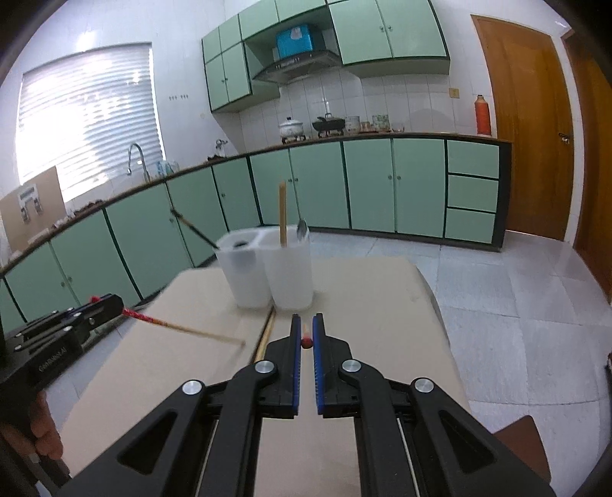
**Question:** Between the spot at pixel (344, 406) and the spot at pixel (461, 258), how far is it? [metres] Round it. Leave out the unit.
**Answer:** 1.6

**Question:** Give an estimate of the distance between the spot at pixel (413, 247) and the spot at pixel (474, 219). [metres] Round it. Leave out the unit.
**Answer:** 0.5

**Question:** What's the distance to the spot at pixel (461, 258) from the camera position? [metres] Round it. Leave out the unit.
**Answer:** 1.3

**Question:** The spot at pixel (413, 247) and the spot at pixel (344, 406): which one is nearer to the camera?
**Answer:** spot at pixel (344, 406)

